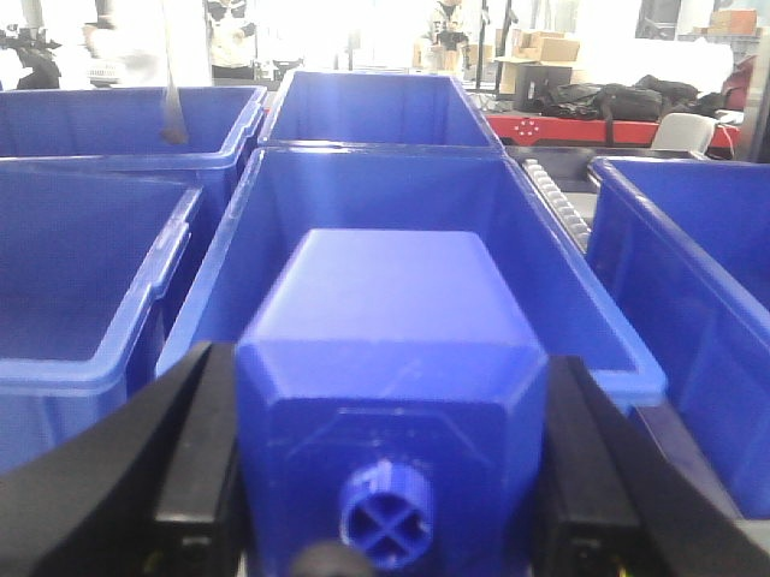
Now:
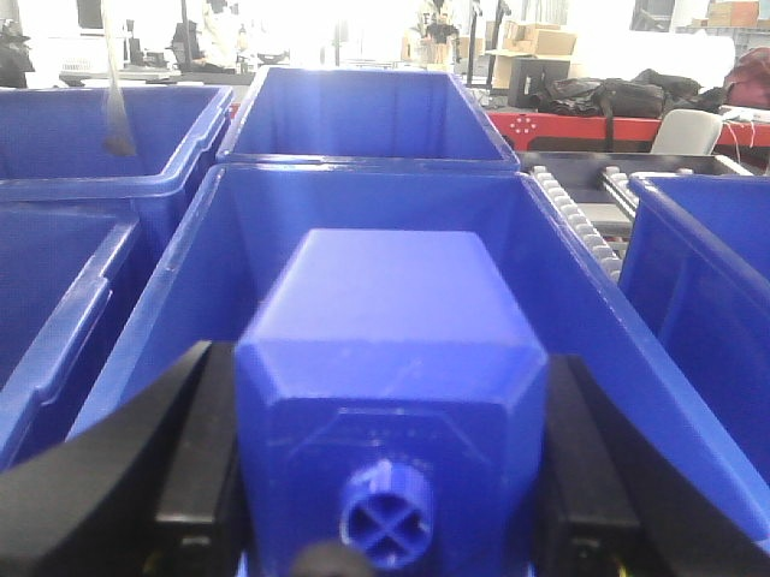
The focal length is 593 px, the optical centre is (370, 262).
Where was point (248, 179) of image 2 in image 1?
[283, 160]
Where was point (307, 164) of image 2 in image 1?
[330, 148]
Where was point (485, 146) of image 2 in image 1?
[478, 136]
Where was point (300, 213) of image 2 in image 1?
[324, 189]
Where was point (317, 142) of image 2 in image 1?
[337, 131]
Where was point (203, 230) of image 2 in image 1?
[252, 194]
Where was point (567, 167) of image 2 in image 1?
[557, 160]
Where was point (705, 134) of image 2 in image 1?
[698, 135]
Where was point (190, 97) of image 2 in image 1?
[231, 96]
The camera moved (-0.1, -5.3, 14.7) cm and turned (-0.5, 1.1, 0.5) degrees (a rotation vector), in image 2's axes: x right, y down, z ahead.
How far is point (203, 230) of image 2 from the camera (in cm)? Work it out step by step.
In image 1: (252, 194)
Lens distortion: small
With the camera's turn undone = (252, 194) rotated by (0.5, -1.1, -0.5) degrees = (239, 190)
Disparity in y = 190 - 230 = -40 px
Pixels from centre = 190 - 262 = -72 px
Depth = (focal length * move down - pixels from centre * move ahead) / disparity = (593 * (-5.3) - (-72) * 14.7) / (-40) = (-3142.9 - (-1058.4)) / (-40) = -2084.5 / (-40) = 52.1 cm
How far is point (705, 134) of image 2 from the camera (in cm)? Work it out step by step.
In image 1: (698, 135)
Lens distortion: small
With the camera's turn undone = (698, 135) rotated by (0.5, -1.1, -0.5) degrees = (683, 128)
Disparity in x = 683 - 705 = -22 px
Pixels from centre = 683 - 370 = 313 px
Depth = (focal length * move right - pixels from centre * move ahead) / disparity = (593 * (-0.1) - 313 * 14.7) / (-22) = (-59.3 - 4601.1) / (-22) = -4660.4 / (-22) = 211.8 cm
